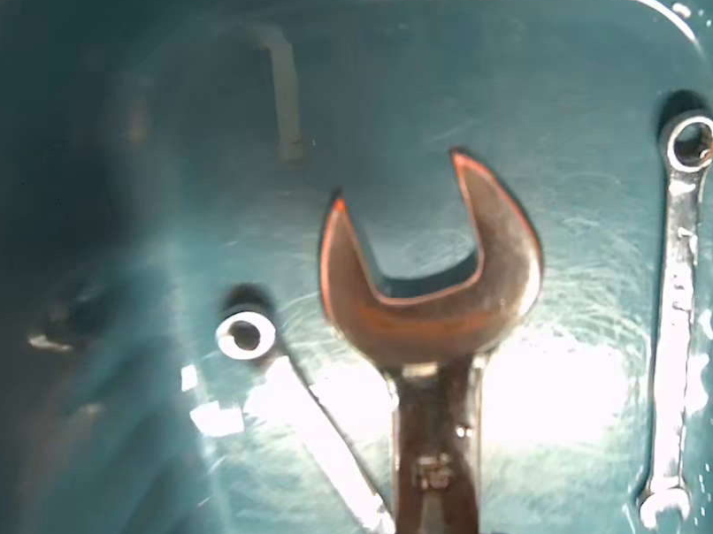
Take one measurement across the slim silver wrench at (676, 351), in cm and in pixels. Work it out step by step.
Physical size ≈ 10.4 cm
Edge pixels: (667, 510), (692, 112)
Apparent size = √((692 - 667)² + (510 - 112)²) = 399 px
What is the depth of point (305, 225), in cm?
13.8
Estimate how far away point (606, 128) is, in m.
0.137
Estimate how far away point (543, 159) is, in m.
0.138
